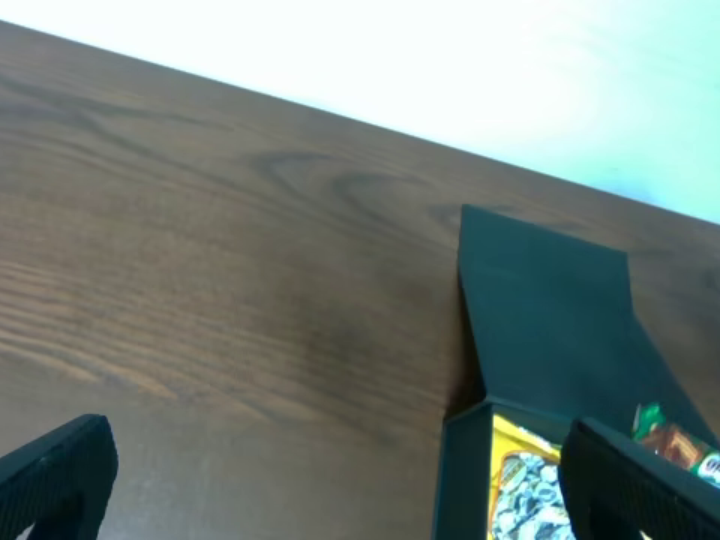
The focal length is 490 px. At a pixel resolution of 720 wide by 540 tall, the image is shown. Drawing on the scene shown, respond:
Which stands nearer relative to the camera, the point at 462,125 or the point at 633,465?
the point at 633,465

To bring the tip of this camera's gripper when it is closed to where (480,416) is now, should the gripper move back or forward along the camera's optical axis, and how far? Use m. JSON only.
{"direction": "forward", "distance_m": 0.273}

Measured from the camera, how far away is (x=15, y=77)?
1.576ft

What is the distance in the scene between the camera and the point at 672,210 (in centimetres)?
63.5

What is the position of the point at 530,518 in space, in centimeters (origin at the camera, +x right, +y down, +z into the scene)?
(12.0, 17.6, 35.0)

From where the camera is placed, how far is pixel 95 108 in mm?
487

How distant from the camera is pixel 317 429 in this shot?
39.6cm

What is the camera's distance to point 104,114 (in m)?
0.486

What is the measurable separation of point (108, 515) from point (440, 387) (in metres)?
0.280

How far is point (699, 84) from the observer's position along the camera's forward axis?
1.615 feet

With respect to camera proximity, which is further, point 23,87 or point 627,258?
point 627,258

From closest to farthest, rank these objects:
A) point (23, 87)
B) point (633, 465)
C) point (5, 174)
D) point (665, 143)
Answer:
1. point (633, 465)
2. point (5, 174)
3. point (23, 87)
4. point (665, 143)

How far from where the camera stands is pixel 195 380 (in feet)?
1.278

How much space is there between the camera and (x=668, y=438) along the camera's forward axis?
27.9 centimetres

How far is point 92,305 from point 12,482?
375 millimetres

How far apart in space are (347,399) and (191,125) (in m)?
0.327

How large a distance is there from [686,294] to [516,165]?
0.239 m

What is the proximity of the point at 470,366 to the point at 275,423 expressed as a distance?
0.186 meters

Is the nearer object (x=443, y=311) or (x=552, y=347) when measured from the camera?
(x=552, y=347)

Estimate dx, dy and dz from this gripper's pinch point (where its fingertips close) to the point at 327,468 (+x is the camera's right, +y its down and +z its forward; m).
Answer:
(-0.020, 0.124, 0.290)

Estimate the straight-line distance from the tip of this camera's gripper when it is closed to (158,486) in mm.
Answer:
316

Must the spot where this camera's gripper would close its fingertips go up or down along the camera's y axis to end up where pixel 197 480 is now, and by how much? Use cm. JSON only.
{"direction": "down", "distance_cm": 12.4}

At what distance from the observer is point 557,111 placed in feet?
1.762

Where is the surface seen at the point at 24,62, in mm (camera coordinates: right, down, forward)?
(-355, -220, 492)

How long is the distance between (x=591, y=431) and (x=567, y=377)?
0.345 meters

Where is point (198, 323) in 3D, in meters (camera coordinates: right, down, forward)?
(-0.139, 0.046, 0.412)

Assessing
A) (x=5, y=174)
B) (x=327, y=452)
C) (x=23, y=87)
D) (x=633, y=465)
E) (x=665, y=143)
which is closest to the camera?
(x=633, y=465)
